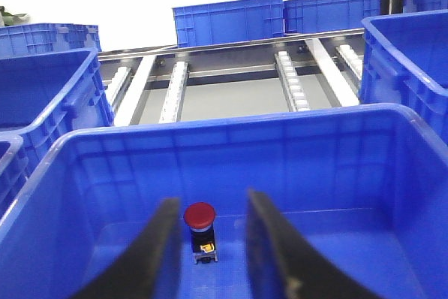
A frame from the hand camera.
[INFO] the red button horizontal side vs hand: left
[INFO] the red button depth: 44.6 cm
